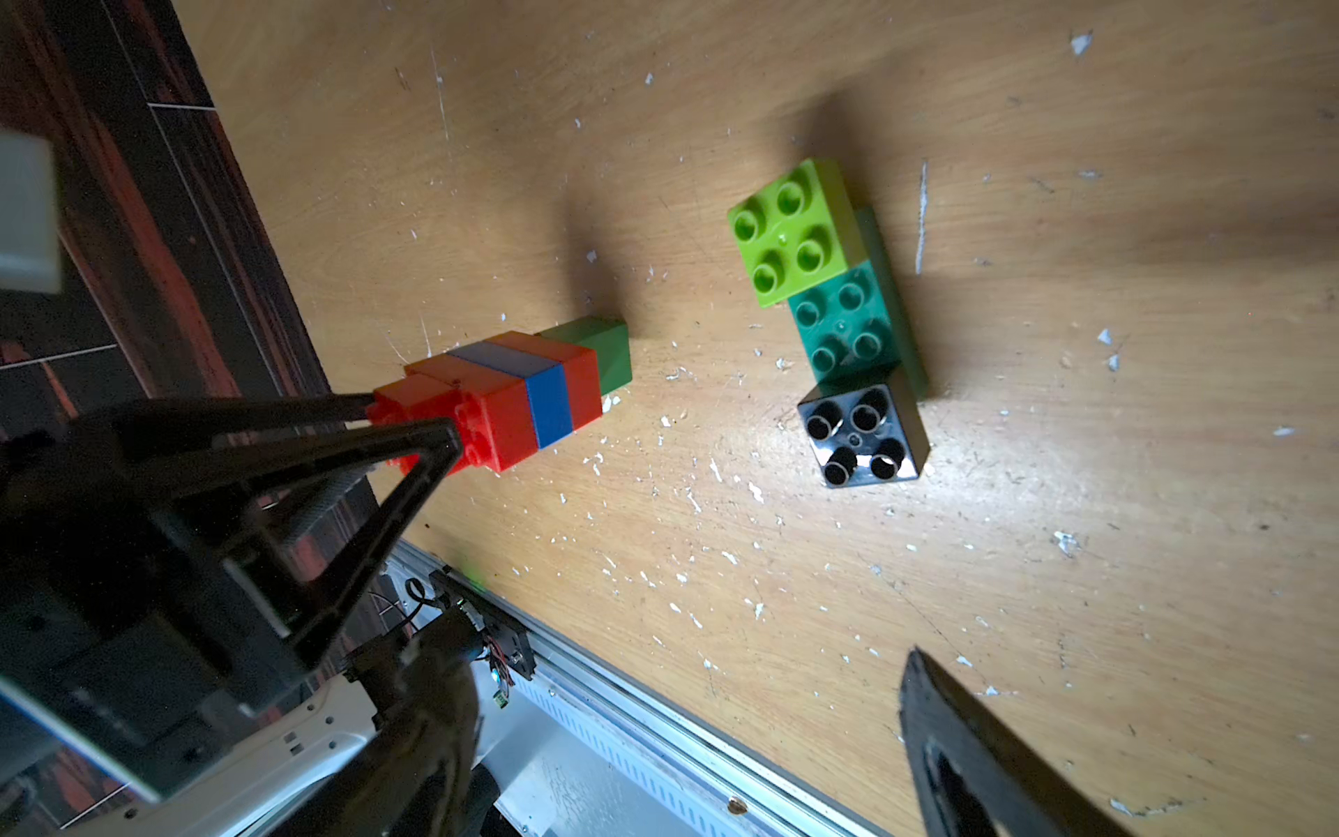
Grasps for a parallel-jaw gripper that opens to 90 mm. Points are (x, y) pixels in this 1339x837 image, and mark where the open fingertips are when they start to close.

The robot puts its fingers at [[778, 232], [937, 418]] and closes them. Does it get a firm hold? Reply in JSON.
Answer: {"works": false, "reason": "too_narrow"}

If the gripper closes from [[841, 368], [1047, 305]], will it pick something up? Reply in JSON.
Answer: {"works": false, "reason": "finger_hits_object"}

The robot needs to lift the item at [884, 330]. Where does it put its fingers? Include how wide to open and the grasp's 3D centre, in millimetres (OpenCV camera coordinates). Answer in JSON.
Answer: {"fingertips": [[785, 341], [931, 292]], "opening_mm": 53, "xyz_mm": [61, -31, 165]}

